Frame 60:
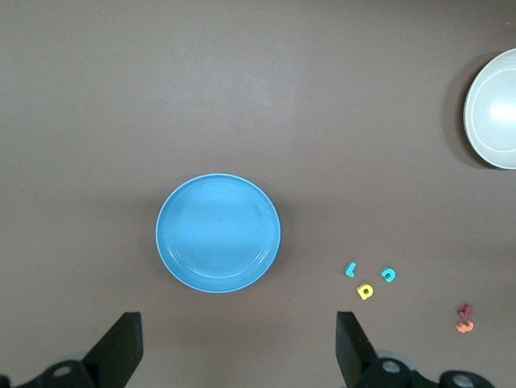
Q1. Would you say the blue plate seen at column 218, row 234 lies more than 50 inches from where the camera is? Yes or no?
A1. no

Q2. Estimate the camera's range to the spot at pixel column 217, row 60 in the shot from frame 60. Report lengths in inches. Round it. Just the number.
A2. 20

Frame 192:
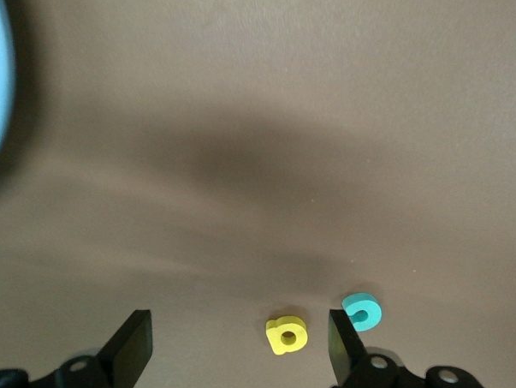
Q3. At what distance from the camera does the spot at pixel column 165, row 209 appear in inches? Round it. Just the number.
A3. 7

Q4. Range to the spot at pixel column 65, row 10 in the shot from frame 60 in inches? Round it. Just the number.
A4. 19

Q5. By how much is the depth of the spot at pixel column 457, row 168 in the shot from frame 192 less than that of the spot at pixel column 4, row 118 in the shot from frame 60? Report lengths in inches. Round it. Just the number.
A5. 12

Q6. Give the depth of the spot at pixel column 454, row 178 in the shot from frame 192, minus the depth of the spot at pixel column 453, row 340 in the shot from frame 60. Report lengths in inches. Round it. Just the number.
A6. -18

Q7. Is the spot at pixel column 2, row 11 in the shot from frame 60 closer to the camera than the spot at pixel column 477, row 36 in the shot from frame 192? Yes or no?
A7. no

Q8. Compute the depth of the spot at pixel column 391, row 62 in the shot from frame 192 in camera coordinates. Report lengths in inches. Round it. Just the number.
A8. 6

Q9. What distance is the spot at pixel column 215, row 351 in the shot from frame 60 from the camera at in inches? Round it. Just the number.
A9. 23

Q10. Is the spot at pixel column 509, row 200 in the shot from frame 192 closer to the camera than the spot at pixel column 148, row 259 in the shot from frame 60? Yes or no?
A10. yes

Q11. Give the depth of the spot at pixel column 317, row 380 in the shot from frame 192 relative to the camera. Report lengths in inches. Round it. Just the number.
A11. 9

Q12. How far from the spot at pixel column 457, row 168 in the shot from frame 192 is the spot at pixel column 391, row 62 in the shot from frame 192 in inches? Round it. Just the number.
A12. 3

